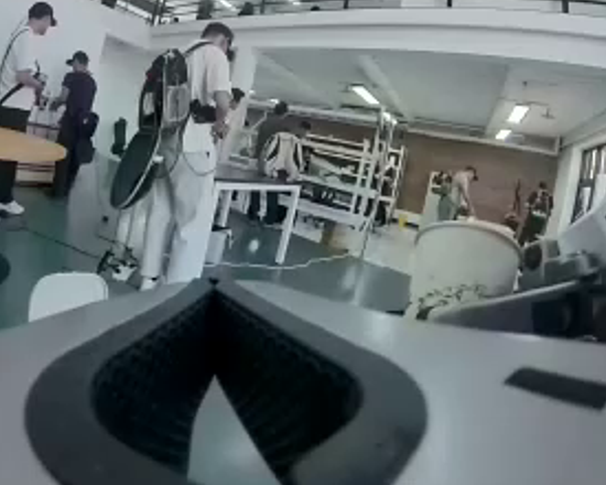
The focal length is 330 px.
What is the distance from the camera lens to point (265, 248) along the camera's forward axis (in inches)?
129.41

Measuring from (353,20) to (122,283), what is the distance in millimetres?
3341

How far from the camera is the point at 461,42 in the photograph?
2.922 metres

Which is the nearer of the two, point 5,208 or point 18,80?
point 18,80

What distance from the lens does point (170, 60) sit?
1335mm

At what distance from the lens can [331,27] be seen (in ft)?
10.649

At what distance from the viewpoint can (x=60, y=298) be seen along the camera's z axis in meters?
0.618

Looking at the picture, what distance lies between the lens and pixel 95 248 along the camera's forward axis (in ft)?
6.711

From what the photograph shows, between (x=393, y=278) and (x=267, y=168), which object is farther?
(x=393, y=278)

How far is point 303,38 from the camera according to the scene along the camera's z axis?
3.395 metres

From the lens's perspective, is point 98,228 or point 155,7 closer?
point 98,228

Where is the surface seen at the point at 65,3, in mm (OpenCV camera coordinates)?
(-2386, -2343, 2200)

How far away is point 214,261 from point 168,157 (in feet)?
3.895

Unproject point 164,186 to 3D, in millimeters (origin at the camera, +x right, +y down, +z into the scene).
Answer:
(-722, -270, 1647)

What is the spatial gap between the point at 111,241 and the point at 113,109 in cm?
430.7

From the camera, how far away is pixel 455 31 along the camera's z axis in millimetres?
2905

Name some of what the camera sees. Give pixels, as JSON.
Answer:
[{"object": "cup", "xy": [466, 261]}]

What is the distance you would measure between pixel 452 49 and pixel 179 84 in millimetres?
2896
